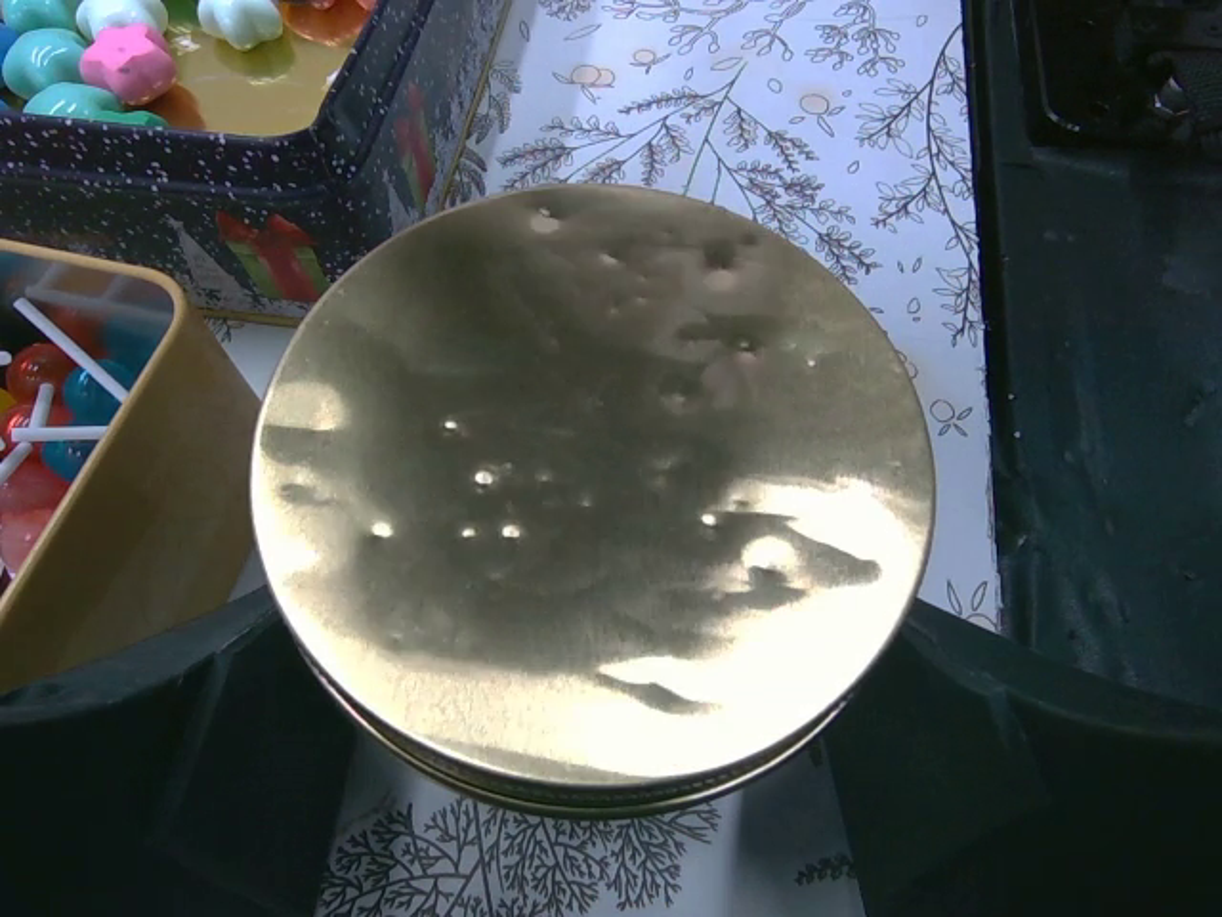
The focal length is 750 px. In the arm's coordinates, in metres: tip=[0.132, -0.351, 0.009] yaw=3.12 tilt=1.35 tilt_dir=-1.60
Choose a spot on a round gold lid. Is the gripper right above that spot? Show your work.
Round gold lid: pixel (596, 463)
Going straight down, the gripper lands at: (589, 555)
Offset right in the image ≈ 0.001 m
Offset up in the image ≈ -0.012 m (measured parallel to the ground, though from here the point appears above the landing spot)
Image right, in the arm's axes = (cos(yaw), sin(yaw)) = (cos(3.12), sin(3.12)) = (-1.000, 0.022)
Image up, in the arm's axes = (-sin(yaw), cos(yaw)) = (-0.022, -1.000)
Move = offset right × image right + offset up × image up = 0.001 × (-1.000, 0.022) + (-0.012) × (-0.022, -1.000) = (-0.001, 0.012) m
Goal = tip + move = (0.132, -0.351) + (-0.001, 0.012) = (0.131, -0.339) m
Length of the move = √((-0.001)² + 0.012²) = 0.012 m
Lined up (within 0.02 m)? 0.012 < 0.02, so yes
